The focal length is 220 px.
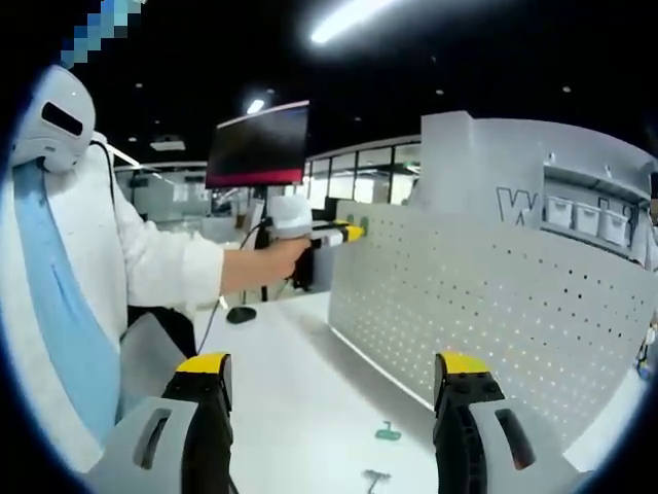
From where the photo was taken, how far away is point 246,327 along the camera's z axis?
577 mm

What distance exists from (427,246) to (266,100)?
10.430ft

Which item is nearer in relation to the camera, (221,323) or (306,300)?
(221,323)

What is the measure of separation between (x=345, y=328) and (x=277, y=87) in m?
2.904

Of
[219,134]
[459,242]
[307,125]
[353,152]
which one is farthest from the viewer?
[353,152]

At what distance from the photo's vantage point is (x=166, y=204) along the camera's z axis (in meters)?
4.038

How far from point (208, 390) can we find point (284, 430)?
0.324 meters

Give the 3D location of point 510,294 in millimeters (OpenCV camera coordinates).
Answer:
(247, 56, 225)

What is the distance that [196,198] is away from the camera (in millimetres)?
4467

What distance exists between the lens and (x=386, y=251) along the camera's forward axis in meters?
0.430

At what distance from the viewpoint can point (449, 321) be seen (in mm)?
312

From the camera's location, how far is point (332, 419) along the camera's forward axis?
0.313 metres

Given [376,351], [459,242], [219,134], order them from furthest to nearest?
[219,134]
[376,351]
[459,242]

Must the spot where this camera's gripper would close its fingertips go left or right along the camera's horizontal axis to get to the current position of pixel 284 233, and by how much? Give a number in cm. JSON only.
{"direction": "left", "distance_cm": 9.3}

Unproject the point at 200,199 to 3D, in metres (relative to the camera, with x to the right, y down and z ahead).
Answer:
(-3.218, -1.360, 4.516)

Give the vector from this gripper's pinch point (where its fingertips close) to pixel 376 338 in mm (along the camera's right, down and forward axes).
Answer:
(89, 134, 336)

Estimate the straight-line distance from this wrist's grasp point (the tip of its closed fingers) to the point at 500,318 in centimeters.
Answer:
25.7

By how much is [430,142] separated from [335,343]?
290.3 cm

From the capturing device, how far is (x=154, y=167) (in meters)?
3.647

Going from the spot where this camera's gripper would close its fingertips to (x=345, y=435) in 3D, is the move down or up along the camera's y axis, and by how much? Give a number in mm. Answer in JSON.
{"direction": "down", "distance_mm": 253}

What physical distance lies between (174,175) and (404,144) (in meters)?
5.232

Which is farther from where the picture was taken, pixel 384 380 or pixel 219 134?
pixel 219 134

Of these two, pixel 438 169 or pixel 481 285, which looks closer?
pixel 481 285

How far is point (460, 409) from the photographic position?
2.08 inches

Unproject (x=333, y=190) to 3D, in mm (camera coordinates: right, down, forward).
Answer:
(24, -1571, 5220)

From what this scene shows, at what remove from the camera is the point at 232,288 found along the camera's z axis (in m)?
0.331

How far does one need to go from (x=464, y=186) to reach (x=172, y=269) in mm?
2795
